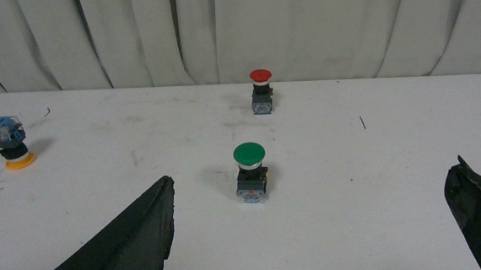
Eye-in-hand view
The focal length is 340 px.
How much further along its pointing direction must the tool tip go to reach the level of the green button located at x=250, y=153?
24.0 centimetres
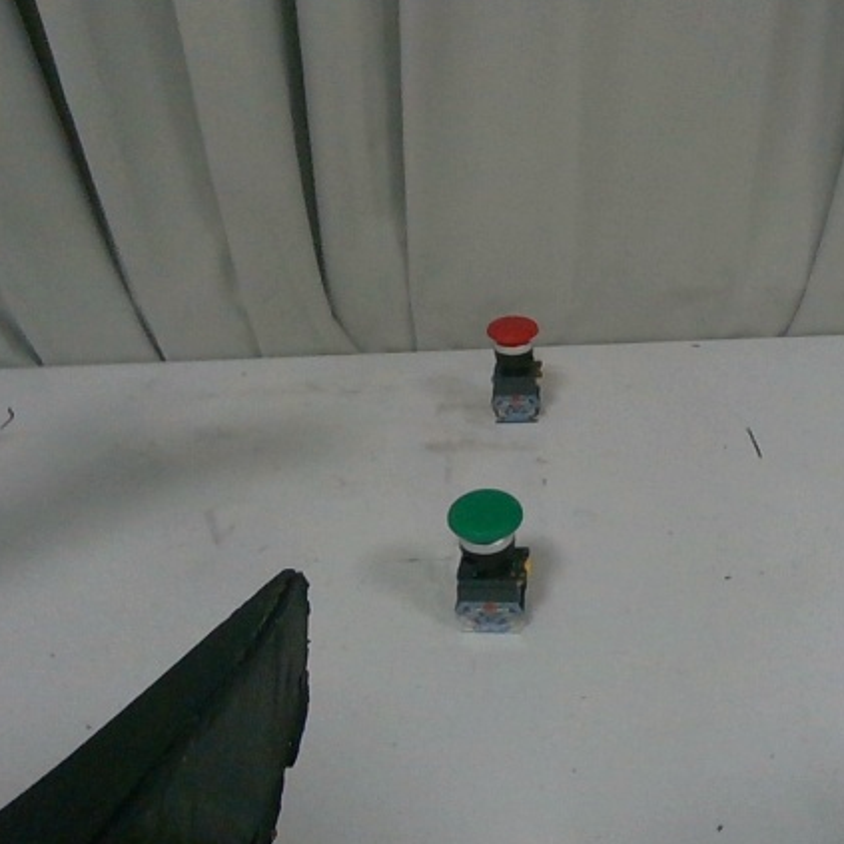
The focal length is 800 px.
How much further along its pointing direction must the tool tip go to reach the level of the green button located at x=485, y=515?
23.9 centimetres
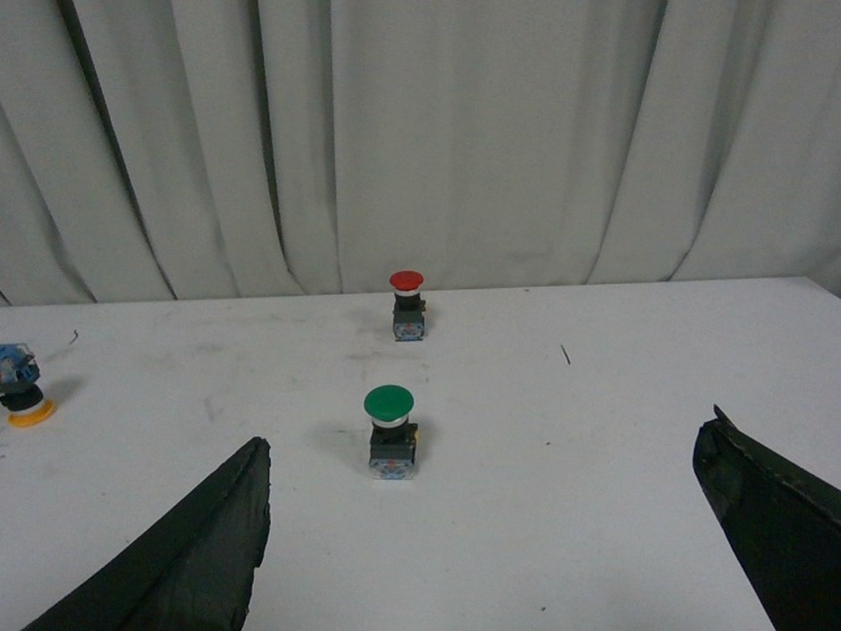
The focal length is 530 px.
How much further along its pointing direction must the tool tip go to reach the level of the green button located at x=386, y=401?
23.9 centimetres
